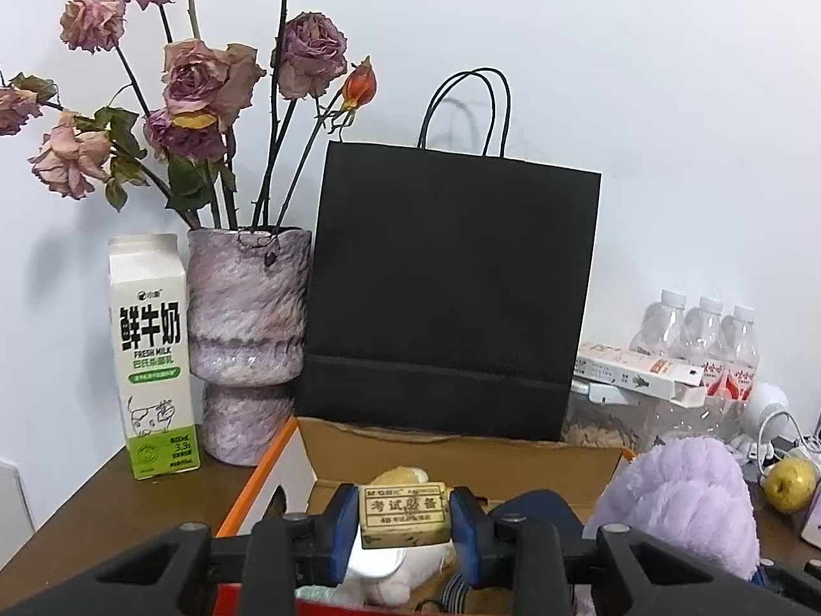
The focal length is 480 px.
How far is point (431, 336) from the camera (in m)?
0.432
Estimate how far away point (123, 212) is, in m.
0.500
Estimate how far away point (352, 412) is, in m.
0.452
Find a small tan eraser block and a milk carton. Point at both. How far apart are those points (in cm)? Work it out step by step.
Small tan eraser block: pixel (395, 517), depth ≈ 13.8 cm
Milk carton: pixel (147, 275), depth ≈ 37.6 cm
Difference in the image plane ≈ 26.5 cm
Depth difference = 37.6 - 13.8 = 23.8 cm
Distance = √(difference in the image plane² + depth difference²) = √(26.5² + 23.8²) = 35.6 cm
